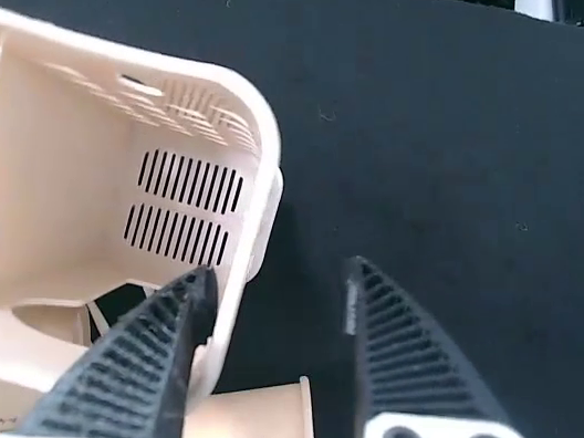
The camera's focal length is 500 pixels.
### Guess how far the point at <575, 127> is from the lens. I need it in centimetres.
29.9cm

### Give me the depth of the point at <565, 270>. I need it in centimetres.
26.7cm

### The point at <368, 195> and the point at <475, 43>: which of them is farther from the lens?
the point at <475, 43>

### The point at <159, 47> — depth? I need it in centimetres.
30.1cm

